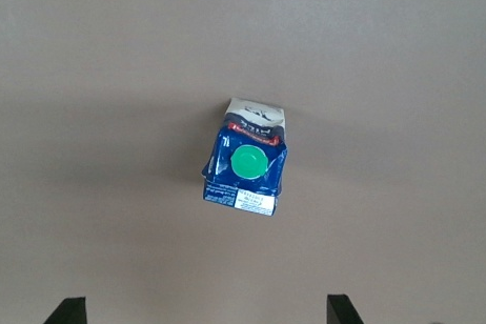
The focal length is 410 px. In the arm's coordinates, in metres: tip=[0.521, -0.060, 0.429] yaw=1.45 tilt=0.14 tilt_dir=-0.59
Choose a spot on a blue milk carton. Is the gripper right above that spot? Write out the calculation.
Blue milk carton: pixel (242, 173)
Going straight down, the gripper lands at: (235, 158)
Offset right in the picture: about 0.007 m
Offset up in the picture: about -0.013 m
Picture right, in the arm's axes = (cos(yaw), sin(yaw)) = (cos(1.45), sin(1.45)) = (0.121, 0.993)
Picture up, in the arm's axes = (-sin(yaw), cos(yaw)) = (-0.993, 0.121)
Move = offset right * picture right + offset up * picture up = 0.007 * (0.121, 0.993) + (-0.013) * (-0.993, 0.121) = (0.014, 0.005) m
Target = tip + move = (0.521, -0.060) + (0.014, 0.005) = (0.535, -0.055) m
Length of the move = sqrt(0.014^2 + 0.005^2) = 0.015 m
Lined up (within 0.02 m)? 0.015 < 0.02, so yes
